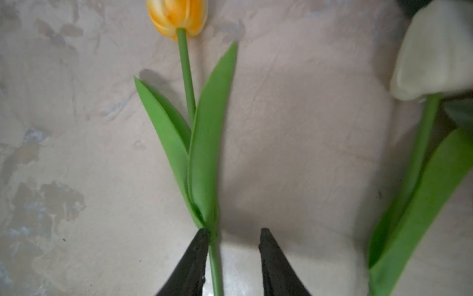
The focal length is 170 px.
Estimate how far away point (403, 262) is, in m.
0.085
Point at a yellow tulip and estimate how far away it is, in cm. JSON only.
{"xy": [173, 14], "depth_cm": 8.8}
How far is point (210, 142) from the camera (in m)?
0.102
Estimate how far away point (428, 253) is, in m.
0.095
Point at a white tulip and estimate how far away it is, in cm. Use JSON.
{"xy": [429, 58], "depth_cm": 7.3}
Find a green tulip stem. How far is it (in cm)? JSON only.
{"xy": [181, 31], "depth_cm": 9.6}
